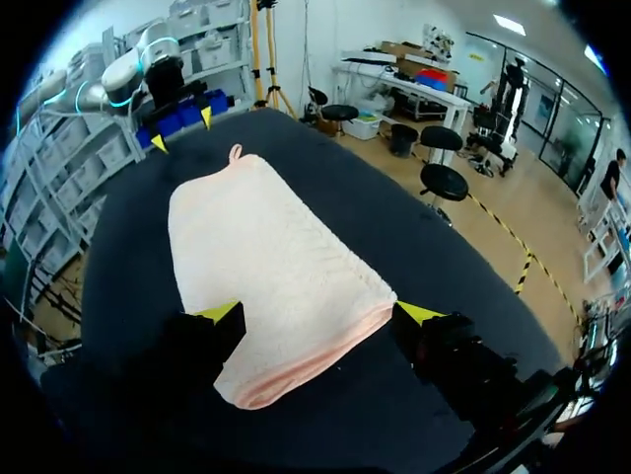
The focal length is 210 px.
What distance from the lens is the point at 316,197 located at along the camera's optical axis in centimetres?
33.4

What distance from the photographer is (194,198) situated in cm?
32.6

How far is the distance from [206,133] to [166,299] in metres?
0.587

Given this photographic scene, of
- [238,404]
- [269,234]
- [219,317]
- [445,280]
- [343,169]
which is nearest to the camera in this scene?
[219,317]

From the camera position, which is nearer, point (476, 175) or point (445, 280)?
point (445, 280)

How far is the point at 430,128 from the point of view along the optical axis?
91.9 centimetres

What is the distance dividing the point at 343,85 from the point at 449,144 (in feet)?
5.536

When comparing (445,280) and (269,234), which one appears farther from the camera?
(269,234)

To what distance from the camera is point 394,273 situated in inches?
9.37

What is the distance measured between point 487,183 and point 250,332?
2237mm

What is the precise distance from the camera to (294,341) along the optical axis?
18.3cm

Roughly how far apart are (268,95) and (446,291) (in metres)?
1.895

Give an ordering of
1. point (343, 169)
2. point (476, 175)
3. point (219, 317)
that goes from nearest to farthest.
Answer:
point (219, 317), point (343, 169), point (476, 175)

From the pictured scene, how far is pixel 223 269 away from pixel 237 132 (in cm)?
47.2

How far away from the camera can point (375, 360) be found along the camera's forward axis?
0.175 m

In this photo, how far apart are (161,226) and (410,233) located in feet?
1.415

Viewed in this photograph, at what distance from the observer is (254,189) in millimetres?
333

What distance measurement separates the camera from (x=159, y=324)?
19.7 cm

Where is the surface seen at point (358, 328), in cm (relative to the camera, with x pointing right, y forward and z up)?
(3.7, 18.7, -9.1)

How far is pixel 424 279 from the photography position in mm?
228

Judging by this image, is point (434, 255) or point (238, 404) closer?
point (238, 404)

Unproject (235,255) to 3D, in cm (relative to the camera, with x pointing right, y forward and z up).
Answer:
(-11.1, 25.4, -2.6)

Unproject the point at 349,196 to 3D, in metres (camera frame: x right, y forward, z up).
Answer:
(0.047, 0.331, 0.063)
